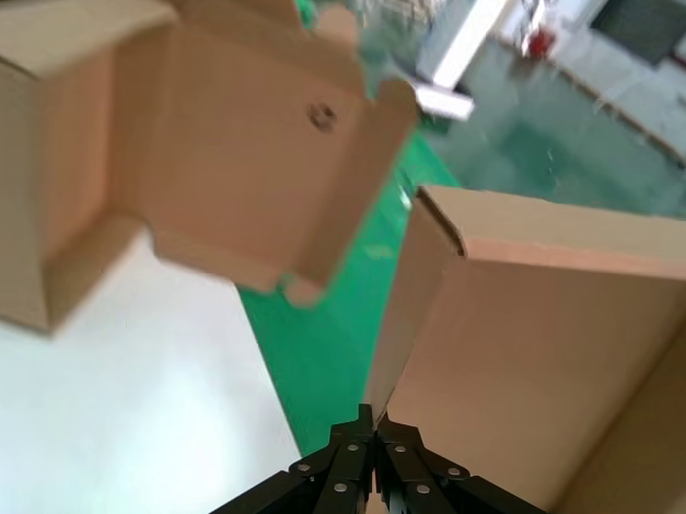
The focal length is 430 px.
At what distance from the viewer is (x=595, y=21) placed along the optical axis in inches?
205.36

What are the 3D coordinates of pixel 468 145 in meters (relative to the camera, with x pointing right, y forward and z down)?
(0.922, 3.128, -0.814)

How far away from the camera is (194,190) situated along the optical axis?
466mm

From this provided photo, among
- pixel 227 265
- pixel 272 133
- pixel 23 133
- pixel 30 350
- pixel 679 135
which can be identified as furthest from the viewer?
pixel 679 135

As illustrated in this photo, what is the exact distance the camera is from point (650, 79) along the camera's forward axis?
4955 millimetres

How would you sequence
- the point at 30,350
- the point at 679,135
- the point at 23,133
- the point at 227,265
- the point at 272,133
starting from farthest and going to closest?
1. the point at 679,135
2. the point at 227,265
3. the point at 272,133
4. the point at 30,350
5. the point at 23,133

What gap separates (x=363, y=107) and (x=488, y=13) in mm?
2729

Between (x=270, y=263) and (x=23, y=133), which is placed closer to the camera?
(x=23, y=133)

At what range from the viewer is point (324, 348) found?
48.4cm

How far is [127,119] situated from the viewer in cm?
41.7

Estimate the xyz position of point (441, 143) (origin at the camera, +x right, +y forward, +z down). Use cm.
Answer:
(67.3, 292.2, -77.4)

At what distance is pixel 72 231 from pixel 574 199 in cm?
348.7

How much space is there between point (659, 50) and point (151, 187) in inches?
245.92

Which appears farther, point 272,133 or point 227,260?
point 227,260

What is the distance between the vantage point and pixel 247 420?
15.29 inches

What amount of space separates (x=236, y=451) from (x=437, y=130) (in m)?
2.997

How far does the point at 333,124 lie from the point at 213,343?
24.5 centimetres

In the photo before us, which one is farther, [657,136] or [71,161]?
[657,136]

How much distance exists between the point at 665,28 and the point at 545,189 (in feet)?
11.113

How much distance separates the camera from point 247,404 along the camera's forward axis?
0.399 m

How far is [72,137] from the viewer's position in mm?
360

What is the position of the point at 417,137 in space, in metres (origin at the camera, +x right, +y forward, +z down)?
(0.181, 1.041, -0.292)

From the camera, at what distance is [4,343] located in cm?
34.3
